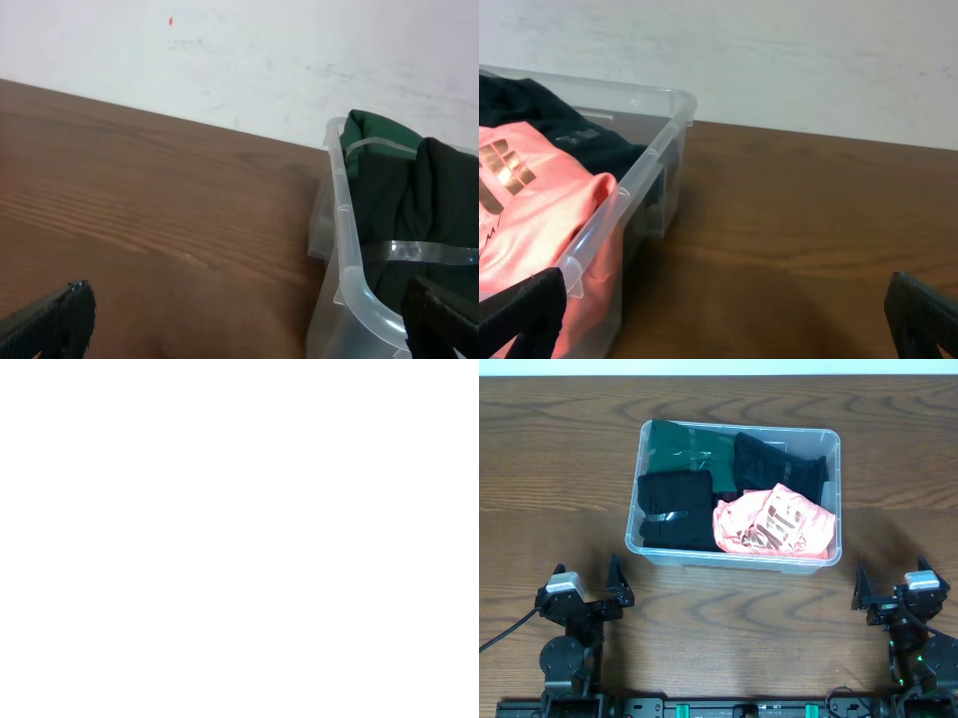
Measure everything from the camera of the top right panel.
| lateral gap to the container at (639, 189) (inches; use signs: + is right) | -2.2 |
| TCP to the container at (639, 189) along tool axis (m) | 0.115 |
